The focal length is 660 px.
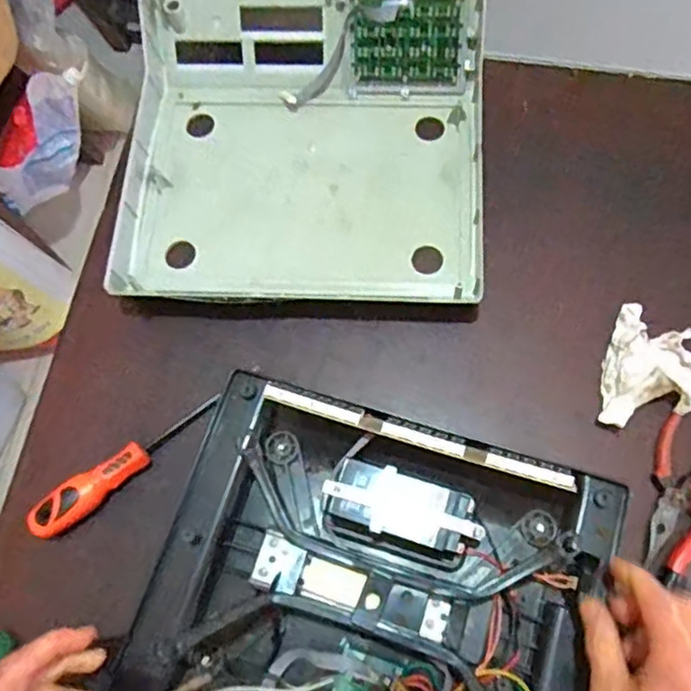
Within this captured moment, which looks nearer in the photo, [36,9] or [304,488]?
[304,488]

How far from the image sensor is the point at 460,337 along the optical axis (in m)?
0.603

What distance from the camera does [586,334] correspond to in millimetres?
593

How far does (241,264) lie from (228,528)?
24.9cm

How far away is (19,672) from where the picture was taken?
1.422 ft

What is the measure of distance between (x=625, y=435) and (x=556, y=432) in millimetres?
58

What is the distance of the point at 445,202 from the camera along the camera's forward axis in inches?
25.44

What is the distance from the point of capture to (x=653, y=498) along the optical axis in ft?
1.773

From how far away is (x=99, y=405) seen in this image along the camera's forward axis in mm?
608

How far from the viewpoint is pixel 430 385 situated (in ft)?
1.986

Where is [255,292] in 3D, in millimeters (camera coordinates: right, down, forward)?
(-85, -50, 632)

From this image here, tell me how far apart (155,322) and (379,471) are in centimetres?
26.4

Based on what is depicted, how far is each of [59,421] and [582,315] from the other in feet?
1.580

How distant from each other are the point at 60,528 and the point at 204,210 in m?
0.319

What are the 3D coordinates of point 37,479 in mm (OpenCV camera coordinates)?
(-267, 116, 589)

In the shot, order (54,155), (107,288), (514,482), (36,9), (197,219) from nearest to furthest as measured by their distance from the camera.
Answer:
(514,482), (107,288), (197,219), (36,9), (54,155)

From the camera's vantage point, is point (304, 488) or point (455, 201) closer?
point (304, 488)

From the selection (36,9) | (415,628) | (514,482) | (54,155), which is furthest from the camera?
(54,155)

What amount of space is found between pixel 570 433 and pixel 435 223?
0.235 meters

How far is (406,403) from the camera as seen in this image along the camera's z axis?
0.607 m

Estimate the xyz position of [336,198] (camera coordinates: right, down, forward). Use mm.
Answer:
(-8, -147, 659)

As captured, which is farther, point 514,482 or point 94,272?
point 94,272

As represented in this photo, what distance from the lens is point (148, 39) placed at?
0.699 metres
